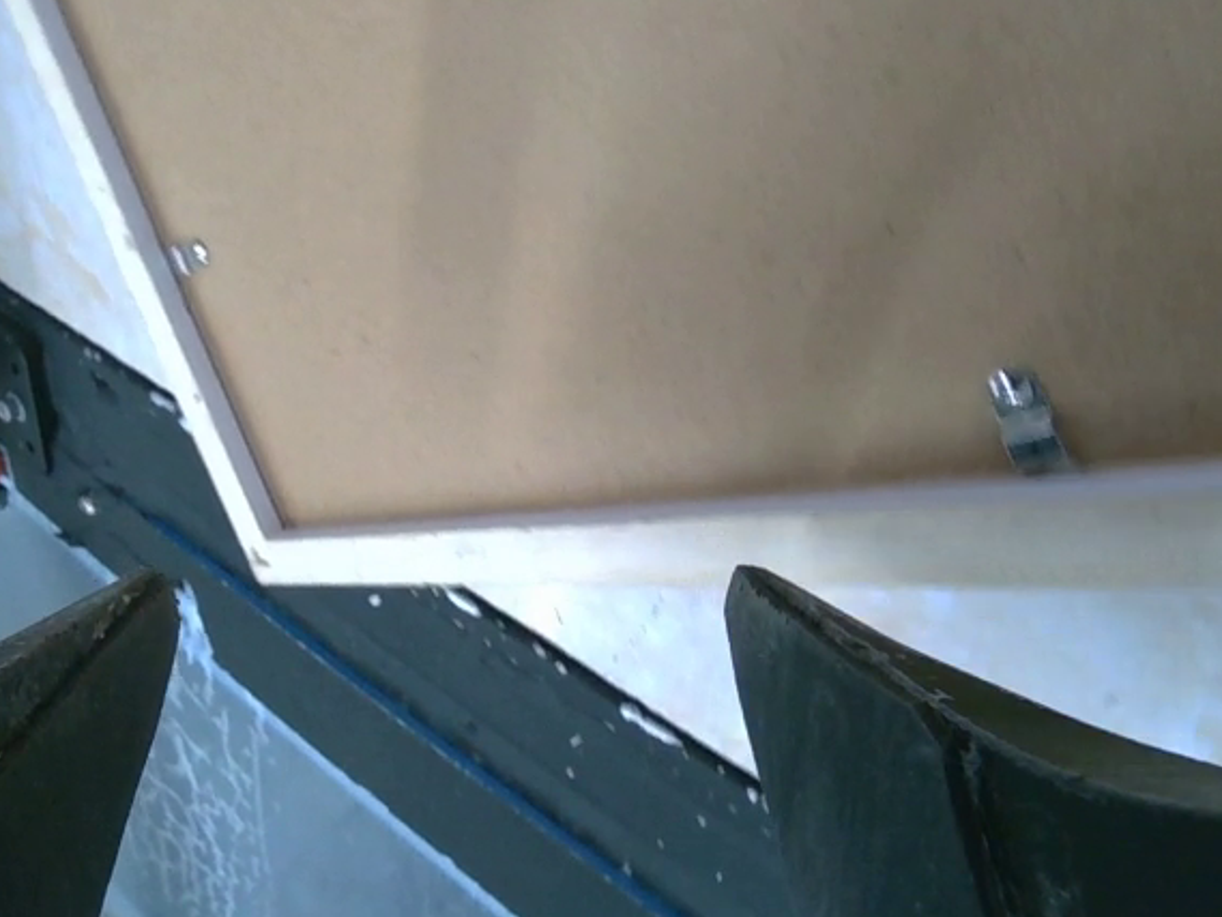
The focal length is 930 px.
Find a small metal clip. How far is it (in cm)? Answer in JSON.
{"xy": [1021, 402], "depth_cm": 14.6}
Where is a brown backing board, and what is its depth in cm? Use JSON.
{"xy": [647, 196], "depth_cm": 17.8}
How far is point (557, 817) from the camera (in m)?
0.280
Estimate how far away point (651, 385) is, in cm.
19.4
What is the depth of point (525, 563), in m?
0.222
